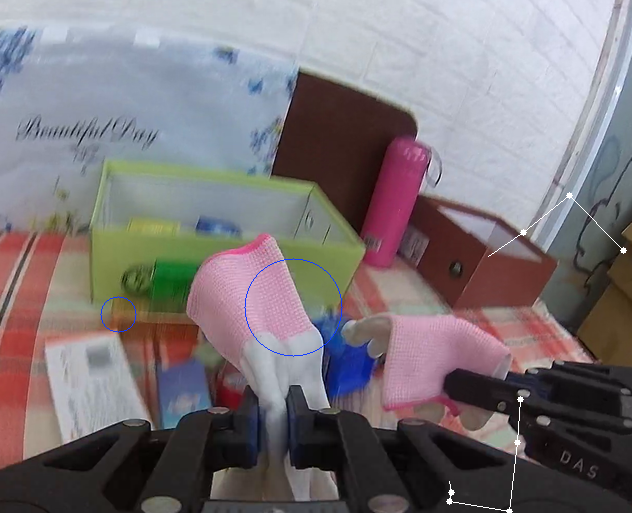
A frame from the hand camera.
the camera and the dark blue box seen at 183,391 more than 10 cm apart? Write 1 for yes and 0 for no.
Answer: 1
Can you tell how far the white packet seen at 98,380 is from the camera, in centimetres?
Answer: 24.2 cm
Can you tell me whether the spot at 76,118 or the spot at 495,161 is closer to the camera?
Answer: the spot at 76,118
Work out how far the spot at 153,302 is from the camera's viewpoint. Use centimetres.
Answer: 32.0 cm
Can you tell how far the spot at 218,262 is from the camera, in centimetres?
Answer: 16.6 cm
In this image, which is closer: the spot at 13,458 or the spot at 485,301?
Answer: the spot at 13,458
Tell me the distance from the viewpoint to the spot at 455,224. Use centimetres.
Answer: 55.6 cm
